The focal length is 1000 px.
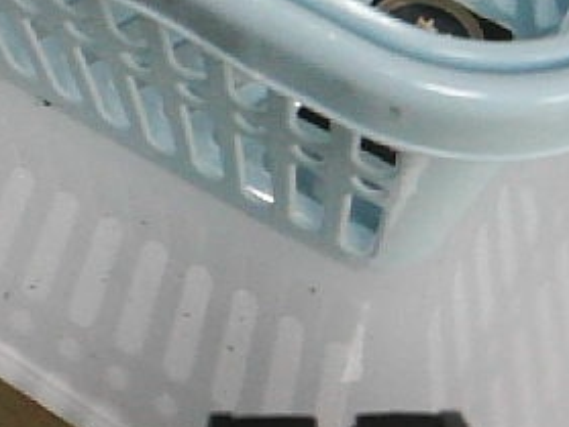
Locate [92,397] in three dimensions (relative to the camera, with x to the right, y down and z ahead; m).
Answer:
(-0.066, 0.063, 0.349)

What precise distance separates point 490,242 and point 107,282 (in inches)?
5.62

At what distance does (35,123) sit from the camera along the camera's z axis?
0.388 m

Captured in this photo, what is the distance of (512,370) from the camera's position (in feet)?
1.170

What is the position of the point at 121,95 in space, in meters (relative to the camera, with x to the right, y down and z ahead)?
(-0.053, -0.038, 0.327)

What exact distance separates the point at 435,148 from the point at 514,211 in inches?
7.63

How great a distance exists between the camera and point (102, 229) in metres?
0.372

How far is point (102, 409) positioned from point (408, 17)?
17.9 cm

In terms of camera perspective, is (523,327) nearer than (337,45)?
No

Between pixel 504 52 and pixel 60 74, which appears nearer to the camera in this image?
pixel 504 52

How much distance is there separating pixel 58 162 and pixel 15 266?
43 millimetres

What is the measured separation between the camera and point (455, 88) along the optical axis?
18.4 cm

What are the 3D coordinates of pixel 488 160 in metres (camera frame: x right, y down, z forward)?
(0.041, -0.011, 0.199)

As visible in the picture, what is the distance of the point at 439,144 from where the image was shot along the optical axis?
0.195 meters

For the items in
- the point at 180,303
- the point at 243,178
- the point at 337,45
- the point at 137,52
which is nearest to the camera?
the point at 337,45

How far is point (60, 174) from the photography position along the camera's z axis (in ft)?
1.247

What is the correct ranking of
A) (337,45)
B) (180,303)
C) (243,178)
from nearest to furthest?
1. (337,45)
2. (243,178)
3. (180,303)

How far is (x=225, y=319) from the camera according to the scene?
36.0cm

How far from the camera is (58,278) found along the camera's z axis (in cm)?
36.5

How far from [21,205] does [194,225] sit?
6.4 cm

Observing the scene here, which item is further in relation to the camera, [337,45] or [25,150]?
[25,150]

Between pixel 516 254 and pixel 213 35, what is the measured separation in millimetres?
208

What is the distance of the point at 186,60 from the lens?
0.291 meters
